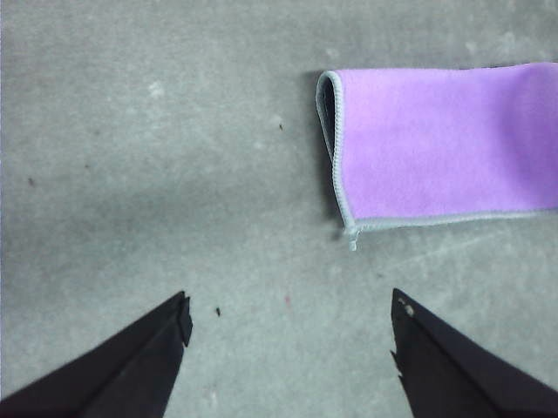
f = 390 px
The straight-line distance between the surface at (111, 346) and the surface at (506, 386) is 3 inches.
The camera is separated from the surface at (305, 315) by 10 inches.
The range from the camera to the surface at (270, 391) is 10 inches.
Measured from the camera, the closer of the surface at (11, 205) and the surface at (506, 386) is the surface at (506, 386).
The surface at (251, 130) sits 10 inches from the camera.
